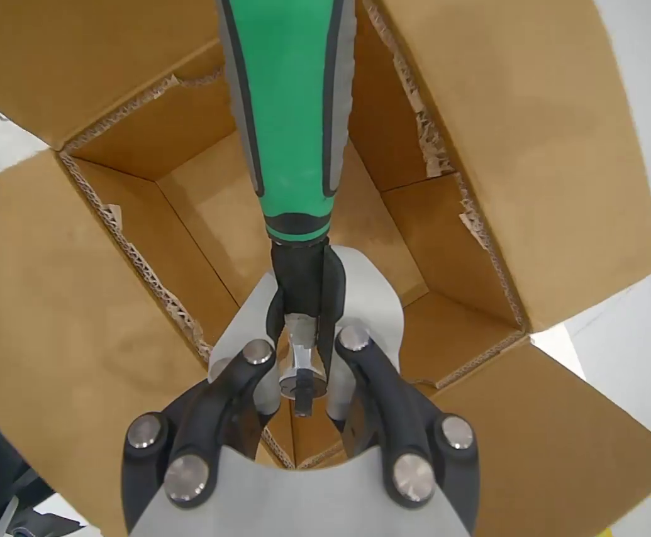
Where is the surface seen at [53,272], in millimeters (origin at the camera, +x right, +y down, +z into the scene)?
(-169, 4, 175)

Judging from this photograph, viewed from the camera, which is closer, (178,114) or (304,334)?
(304,334)

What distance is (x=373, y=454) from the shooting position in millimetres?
62

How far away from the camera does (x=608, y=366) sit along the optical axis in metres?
1.245

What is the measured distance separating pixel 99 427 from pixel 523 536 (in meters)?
0.262

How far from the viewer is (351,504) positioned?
0.054 m

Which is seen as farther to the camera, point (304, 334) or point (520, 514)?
point (520, 514)

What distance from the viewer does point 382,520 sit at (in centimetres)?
5.2

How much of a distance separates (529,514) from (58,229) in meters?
0.328

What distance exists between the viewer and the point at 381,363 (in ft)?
0.261

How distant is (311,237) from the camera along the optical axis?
0.306ft

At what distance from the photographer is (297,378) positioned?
0.127 m

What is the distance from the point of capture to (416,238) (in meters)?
0.351

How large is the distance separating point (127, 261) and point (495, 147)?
0.262 metres

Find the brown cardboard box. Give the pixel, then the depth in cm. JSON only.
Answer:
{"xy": [36, 277], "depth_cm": 17.2}

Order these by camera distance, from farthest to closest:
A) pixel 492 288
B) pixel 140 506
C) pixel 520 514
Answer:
pixel 492 288 > pixel 520 514 > pixel 140 506

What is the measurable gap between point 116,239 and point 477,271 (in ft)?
0.925

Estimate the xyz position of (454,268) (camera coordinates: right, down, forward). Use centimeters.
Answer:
(12.5, 0.5, 30.8)
